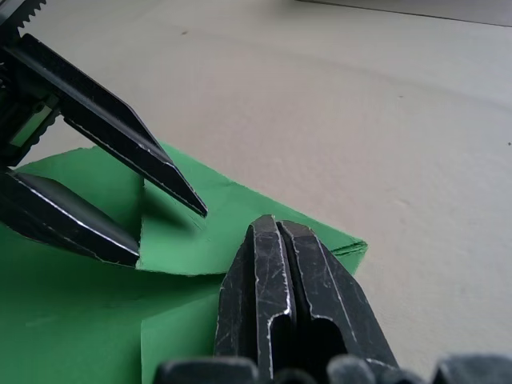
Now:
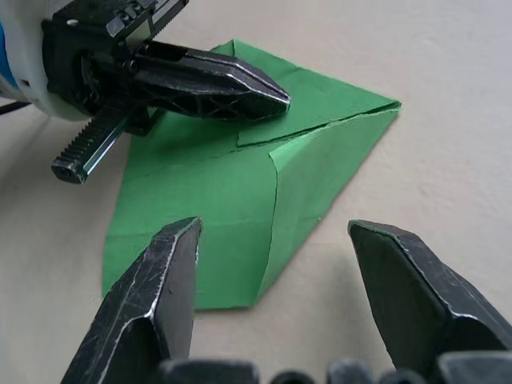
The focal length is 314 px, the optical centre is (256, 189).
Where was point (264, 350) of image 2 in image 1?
out of view
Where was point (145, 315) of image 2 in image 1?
on the gripper
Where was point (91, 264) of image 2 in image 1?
out of view
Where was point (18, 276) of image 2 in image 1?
out of view
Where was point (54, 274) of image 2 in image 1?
out of view
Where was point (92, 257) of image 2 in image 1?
out of view
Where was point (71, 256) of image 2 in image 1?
out of view
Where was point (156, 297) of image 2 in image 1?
on the gripper
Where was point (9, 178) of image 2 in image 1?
out of view
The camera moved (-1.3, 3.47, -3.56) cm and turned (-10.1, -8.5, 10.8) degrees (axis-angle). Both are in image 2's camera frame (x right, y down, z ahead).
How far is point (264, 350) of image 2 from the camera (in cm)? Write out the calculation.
Same point in image 1: out of view, so can't triangulate
Depth: about 10.7 cm
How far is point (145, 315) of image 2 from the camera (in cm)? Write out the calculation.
Same point in image 1: it moves with the camera, so can't triangulate
Depth: about 5.8 cm
